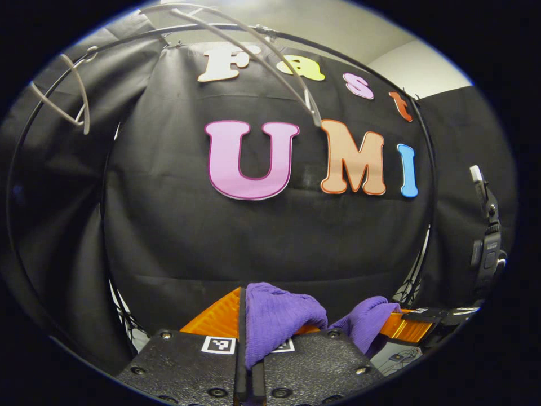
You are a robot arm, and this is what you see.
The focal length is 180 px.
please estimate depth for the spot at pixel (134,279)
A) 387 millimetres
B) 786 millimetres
A
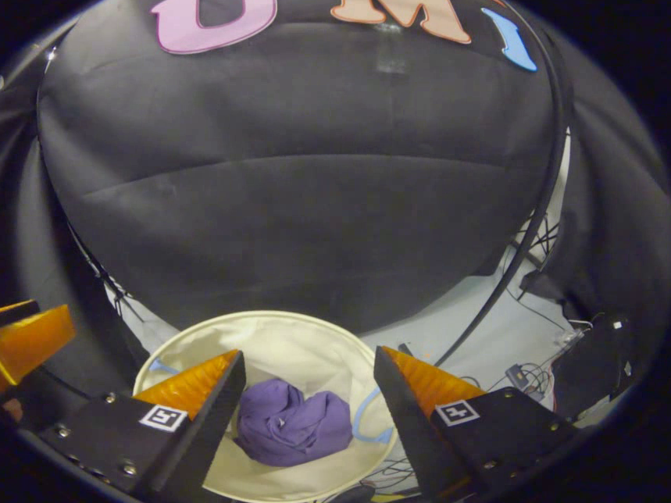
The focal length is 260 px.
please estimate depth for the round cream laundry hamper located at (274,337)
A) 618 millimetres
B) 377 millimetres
B
